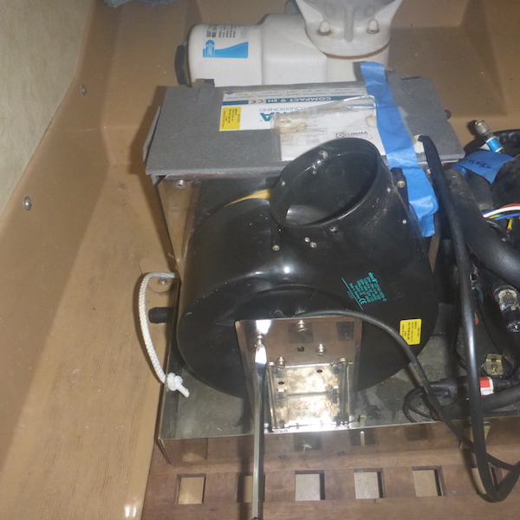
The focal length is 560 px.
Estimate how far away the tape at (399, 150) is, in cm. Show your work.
Opposite edges: (364, 62), (434, 233)
Real span ≈ 22.1 cm
Apparent span = √((434 - 364)² + (233 - 62)²) = 185 px
Distance from the camera = focal length × real span / apparent span = 560 × 22.1 / 185 = 66.9 cm
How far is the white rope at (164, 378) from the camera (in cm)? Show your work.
Opposite edges: (154, 272), (168, 390)
Real span ≈ 14.0 cm
Apparent span = √((168 - 154)² + (390 - 272)²) = 119 px
Distance from the camera = focal length × real span / apparent span = 560 × 14.0 / 119 = 65.9 cm
